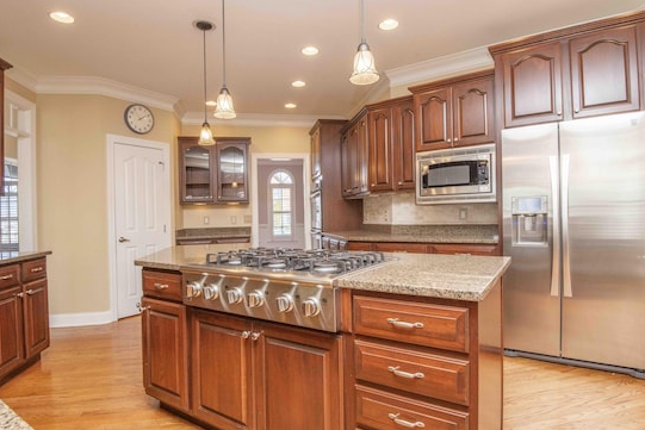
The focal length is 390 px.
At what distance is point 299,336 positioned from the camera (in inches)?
62.3

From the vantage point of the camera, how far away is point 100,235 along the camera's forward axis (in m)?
4.26

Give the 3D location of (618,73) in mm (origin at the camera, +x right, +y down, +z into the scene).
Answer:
(2050, -981, 2858)

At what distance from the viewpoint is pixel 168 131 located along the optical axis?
5.11 meters

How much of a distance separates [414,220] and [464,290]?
3.11 metres

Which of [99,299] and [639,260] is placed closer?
[639,260]

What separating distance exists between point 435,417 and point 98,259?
4.13m

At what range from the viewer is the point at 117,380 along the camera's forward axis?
2.66 meters

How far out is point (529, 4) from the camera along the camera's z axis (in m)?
3.16

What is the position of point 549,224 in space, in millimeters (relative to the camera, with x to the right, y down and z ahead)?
(1690, 76, 3004)

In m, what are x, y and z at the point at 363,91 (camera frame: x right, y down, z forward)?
(0.51, -1.58, 5.08)

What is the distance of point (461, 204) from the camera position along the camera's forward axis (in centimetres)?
399

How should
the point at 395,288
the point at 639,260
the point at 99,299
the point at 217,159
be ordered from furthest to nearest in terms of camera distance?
1. the point at 217,159
2. the point at 99,299
3. the point at 639,260
4. the point at 395,288

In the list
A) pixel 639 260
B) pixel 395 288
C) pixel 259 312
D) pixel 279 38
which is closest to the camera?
pixel 395 288

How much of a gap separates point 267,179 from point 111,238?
17.7ft

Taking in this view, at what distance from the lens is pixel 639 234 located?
9.05 feet

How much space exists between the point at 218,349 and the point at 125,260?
10.6 feet

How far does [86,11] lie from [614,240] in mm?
4194

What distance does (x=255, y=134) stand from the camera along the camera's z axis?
239 inches

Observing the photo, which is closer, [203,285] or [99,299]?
[203,285]

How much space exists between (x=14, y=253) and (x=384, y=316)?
10.5 ft

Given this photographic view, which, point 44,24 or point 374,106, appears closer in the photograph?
point 44,24

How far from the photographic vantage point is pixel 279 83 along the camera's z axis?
4.71 meters
